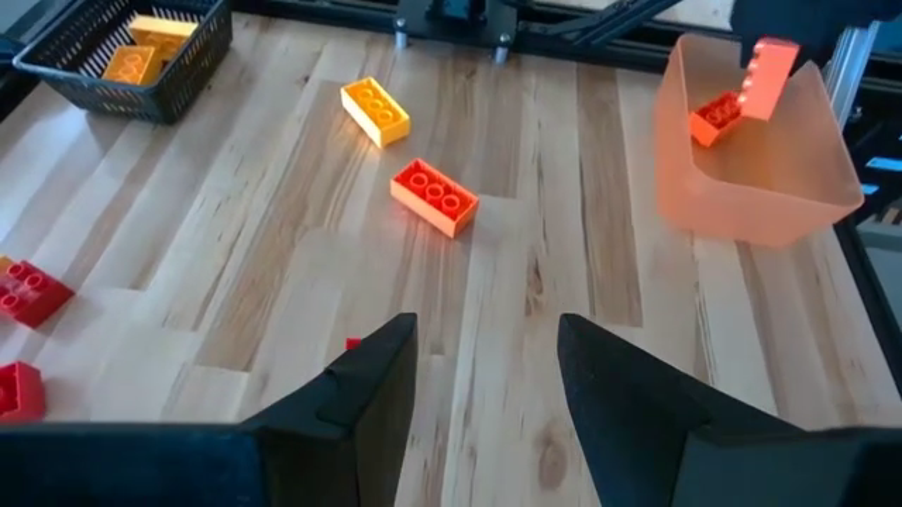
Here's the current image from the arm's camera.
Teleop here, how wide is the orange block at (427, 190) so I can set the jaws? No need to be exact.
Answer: Looks like 39 millimeters.
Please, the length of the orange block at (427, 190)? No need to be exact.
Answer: Looks like 70 millimeters.
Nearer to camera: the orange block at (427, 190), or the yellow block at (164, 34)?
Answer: Pretty sure it's the orange block.
